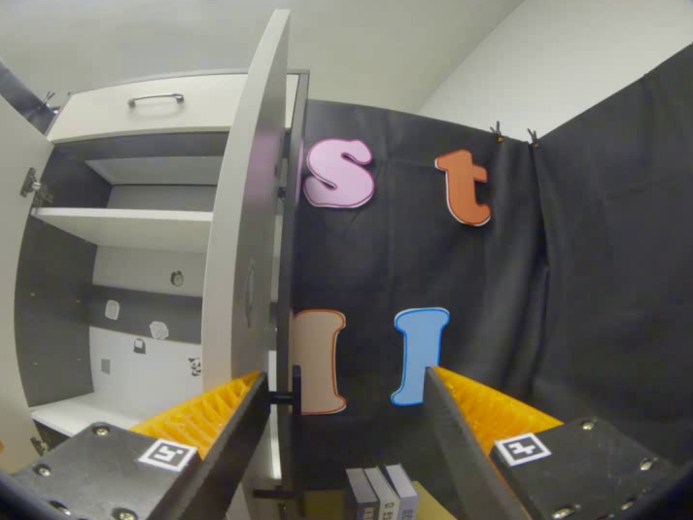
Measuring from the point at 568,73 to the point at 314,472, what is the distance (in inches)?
66.36

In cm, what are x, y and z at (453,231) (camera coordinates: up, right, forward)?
(8.8, 30.1, 83.6)

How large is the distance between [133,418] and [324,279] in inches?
26.95

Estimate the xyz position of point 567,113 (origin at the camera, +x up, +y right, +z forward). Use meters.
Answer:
(0.561, 0.770, 0.765)

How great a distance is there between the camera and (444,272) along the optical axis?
0.817 m

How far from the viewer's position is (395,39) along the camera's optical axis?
4.192 feet

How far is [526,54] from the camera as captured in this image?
2.990 ft

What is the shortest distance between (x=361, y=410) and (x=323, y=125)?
0.915 metres

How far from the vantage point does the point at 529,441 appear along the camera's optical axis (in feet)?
0.221

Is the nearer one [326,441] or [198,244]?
[198,244]

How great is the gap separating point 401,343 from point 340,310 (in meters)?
0.189

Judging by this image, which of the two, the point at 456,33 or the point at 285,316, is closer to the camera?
the point at 285,316

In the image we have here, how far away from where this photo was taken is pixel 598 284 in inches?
24.87

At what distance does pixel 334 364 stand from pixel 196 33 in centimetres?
184.6

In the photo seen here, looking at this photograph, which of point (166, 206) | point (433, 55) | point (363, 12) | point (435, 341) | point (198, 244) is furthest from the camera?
point (433, 55)

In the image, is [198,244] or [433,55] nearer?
[198,244]

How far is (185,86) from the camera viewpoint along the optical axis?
420mm

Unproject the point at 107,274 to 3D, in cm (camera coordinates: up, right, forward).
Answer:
(-5.1, -60.2, 61.9)

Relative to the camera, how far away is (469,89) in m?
1.341

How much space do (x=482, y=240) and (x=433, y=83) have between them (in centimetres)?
144.9

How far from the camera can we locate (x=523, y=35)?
898mm

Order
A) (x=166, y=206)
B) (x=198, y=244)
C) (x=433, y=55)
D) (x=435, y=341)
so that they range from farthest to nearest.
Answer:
(x=433, y=55) → (x=435, y=341) → (x=166, y=206) → (x=198, y=244)

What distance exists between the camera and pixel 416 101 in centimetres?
184.5
